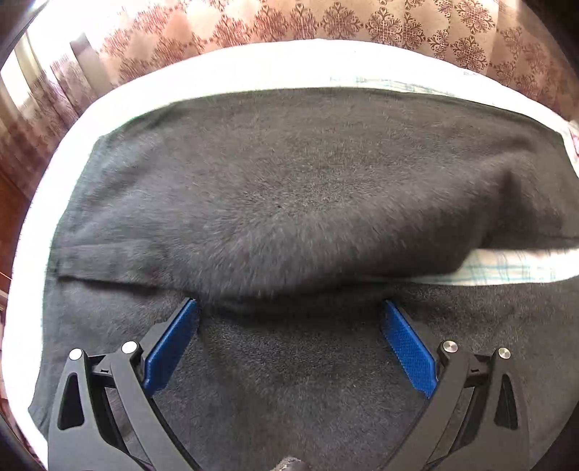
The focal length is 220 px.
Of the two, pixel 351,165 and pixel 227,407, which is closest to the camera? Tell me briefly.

Pixel 227,407, I think.

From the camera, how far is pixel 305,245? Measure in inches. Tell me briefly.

Depth: 3.9 in.

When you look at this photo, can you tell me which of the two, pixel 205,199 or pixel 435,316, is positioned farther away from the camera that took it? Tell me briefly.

Pixel 205,199 is farther.

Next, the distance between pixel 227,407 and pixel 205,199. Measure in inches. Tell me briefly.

4.9 in

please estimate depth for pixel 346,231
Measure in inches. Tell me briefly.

Pixel 346,231 sits about 3.8 in away.

